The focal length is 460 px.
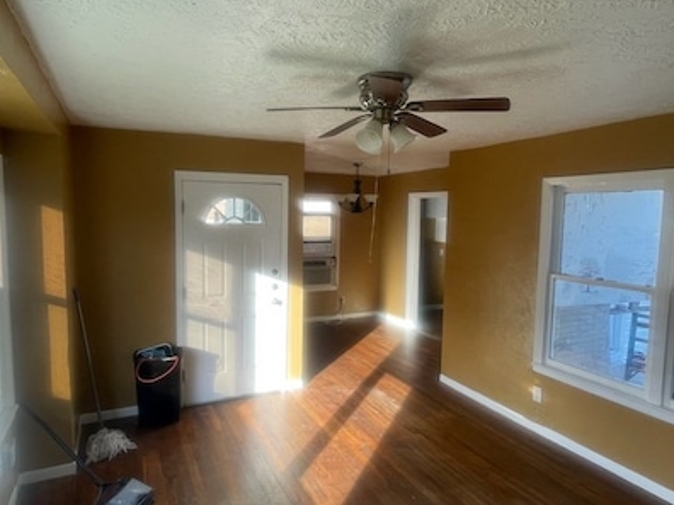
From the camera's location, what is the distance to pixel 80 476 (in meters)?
2.75

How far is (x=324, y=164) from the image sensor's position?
5883 mm

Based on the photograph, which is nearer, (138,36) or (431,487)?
(138,36)

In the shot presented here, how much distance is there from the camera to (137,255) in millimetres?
3475

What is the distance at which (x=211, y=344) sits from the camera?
3800mm

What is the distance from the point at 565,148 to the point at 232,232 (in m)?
2.58

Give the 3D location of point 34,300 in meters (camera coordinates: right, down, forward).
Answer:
(-1.79, 0.28, 2.61)

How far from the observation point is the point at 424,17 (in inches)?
58.0

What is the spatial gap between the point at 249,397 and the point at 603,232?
3.04m

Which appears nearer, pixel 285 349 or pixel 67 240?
pixel 67 240

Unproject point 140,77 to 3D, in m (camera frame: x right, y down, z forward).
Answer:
(-0.92, -0.81, 2.07)

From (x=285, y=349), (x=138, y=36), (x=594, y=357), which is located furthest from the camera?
(x=285, y=349)

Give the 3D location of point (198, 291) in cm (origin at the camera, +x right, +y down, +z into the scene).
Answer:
(-115, 32, 371)

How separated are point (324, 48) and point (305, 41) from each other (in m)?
0.10

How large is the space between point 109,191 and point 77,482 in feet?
6.45

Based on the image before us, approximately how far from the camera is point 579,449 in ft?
10.6

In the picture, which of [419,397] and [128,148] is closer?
[128,148]

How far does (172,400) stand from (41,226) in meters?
1.60

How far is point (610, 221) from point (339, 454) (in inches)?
94.7

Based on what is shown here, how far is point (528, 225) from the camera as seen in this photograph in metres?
3.58

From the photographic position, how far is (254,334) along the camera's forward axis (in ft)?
12.9

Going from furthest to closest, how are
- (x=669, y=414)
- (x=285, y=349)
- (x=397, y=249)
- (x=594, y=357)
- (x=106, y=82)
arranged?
(x=397, y=249) → (x=285, y=349) → (x=594, y=357) → (x=669, y=414) → (x=106, y=82)

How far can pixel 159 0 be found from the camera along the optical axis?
1.33m
